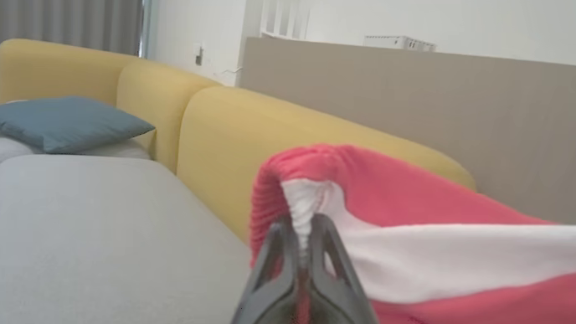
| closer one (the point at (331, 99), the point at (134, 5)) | the point at (331, 99) |
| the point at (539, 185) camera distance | 0.8 m |
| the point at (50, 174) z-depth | 1.2 m |
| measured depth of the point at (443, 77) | 1.0 m |
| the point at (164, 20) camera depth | 2.9 m |
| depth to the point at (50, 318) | 0.6 m |
